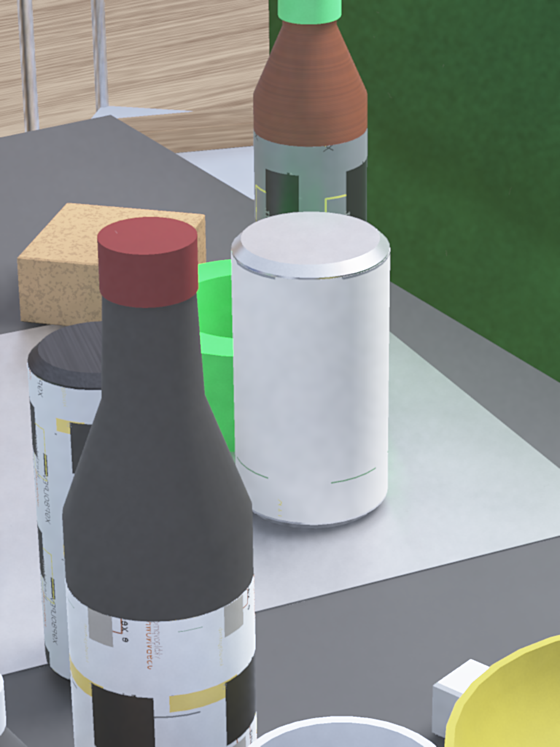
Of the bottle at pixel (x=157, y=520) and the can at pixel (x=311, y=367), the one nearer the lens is the bottle.
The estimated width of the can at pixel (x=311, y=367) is 65 mm.
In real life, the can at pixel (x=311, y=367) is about 134 mm long.
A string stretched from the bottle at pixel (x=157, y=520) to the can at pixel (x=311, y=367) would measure 268 mm.
